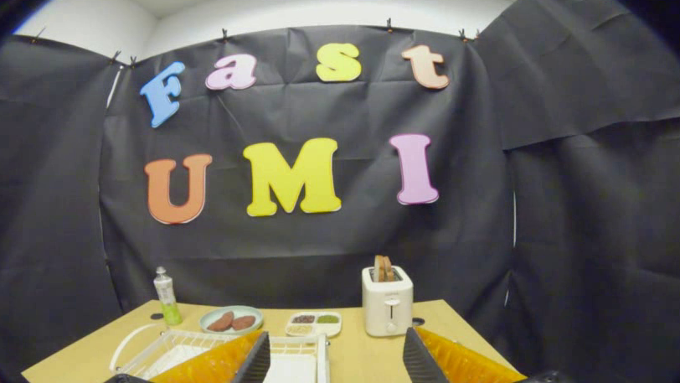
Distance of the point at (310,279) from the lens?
93.5 cm
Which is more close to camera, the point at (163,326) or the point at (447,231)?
the point at (163,326)
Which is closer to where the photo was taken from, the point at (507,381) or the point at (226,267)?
the point at (507,381)
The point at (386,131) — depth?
102.5 cm
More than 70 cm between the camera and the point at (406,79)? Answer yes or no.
yes
